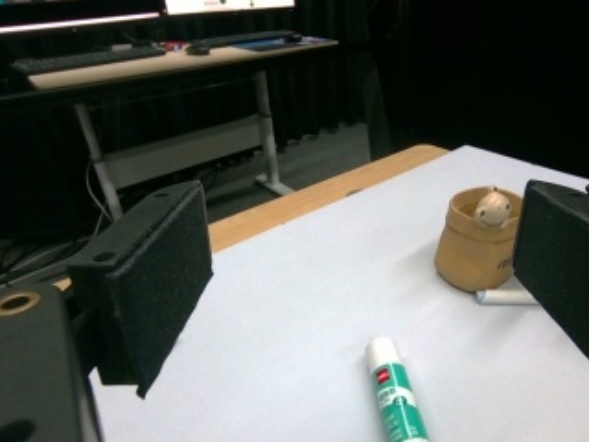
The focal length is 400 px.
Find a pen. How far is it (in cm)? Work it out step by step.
Position in the image: (392, 376)
Opposite edges: (378, 397), (410, 386)
Size in pixels = √((410 - 378)² + (397 - 386)²) = 34 px
Real size ≈ 2.3 cm
Distance = focal length · real size / size in pixels = 400 · 2.3 / 34 = 27.1 cm
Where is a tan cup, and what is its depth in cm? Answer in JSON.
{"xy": [473, 251], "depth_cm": 36.4}
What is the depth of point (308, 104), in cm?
265.8
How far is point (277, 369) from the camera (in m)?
0.32
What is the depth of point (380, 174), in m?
0.68
